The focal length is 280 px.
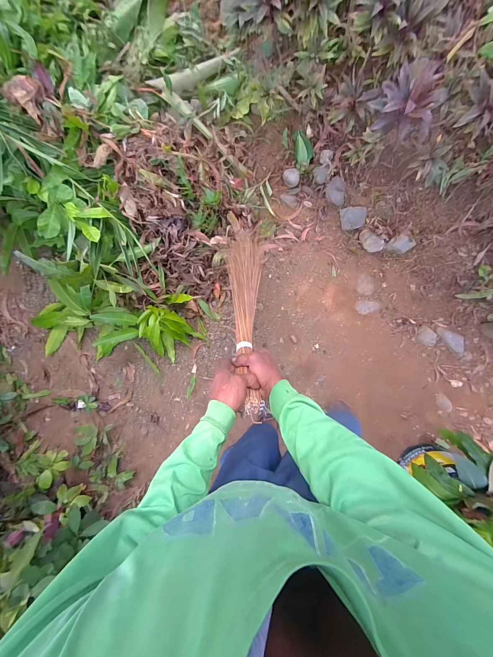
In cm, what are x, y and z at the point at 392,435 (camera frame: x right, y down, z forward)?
(65.1, 47.6, 124.0)

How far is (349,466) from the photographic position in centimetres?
37.7

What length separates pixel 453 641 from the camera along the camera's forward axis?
170 millimetres

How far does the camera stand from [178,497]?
38.5 cm

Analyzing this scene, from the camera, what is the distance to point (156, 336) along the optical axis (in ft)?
3.685

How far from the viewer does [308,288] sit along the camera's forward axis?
1223 millimetres

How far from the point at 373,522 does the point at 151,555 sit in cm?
24.2

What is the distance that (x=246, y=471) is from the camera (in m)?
0.598

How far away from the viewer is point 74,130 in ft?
3.099

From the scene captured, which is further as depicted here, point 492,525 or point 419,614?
point 492,525

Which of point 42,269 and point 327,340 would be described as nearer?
point 42,269

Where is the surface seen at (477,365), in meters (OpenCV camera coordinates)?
(0.997, 0.158, 1.202)

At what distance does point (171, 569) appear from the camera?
0.210 m

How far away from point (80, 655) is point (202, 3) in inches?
71.77

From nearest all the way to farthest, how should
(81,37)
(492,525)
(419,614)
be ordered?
(419,614), (492,525), (81,37)

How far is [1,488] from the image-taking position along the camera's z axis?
1.280 metres

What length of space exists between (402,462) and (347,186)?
1168 millimetres

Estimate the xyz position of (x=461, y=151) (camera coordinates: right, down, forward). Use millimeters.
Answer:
(726, -596, 939)

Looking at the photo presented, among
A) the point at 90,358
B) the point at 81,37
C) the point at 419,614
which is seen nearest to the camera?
the point at 419,614

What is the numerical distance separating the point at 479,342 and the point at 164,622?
145.8cm

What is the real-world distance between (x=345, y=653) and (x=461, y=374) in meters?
1.362

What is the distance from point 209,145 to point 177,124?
0.139 meters

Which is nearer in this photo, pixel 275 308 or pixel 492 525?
pixel 492 525
